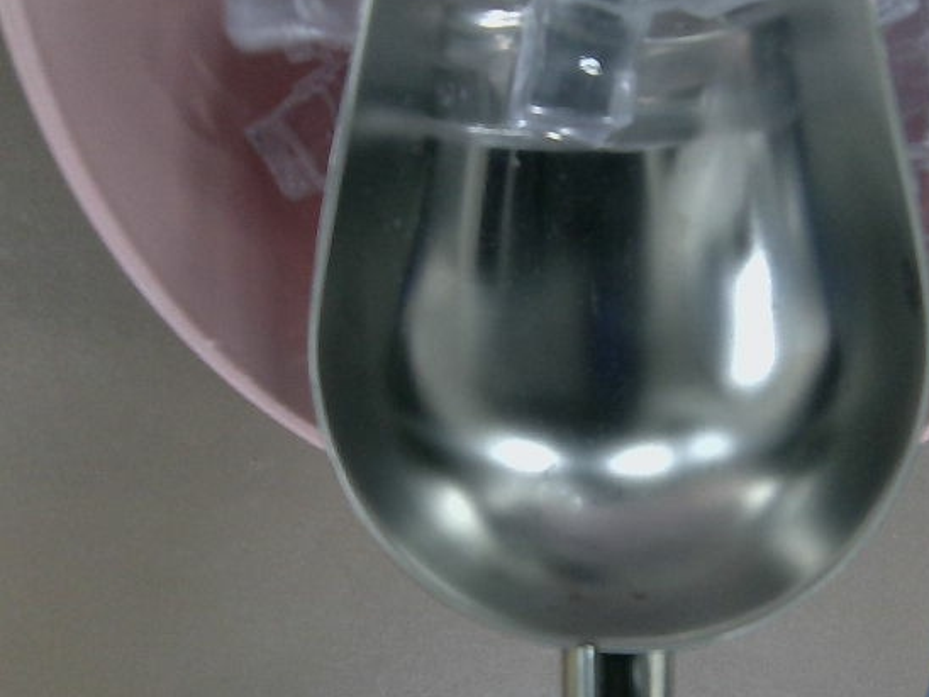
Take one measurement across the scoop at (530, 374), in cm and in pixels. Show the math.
Real size ≈ 10.8 cm
Endpoints: (314, 374), (926, 374)
Size in pixels = 926 - 314 = 612 px
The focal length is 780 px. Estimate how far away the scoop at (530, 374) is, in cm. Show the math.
Distance from the camera = focal length · real size / size in pixels = 780 · 10.8 / 612 = 13.8 cm
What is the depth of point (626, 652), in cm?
11.7
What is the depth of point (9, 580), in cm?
24.6
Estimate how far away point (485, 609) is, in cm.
12.5
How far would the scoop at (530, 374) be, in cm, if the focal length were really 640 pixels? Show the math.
Distance from the camera = focal length · real size / size in pixels = 640 · 10.8 / 612 = 11.3 cm
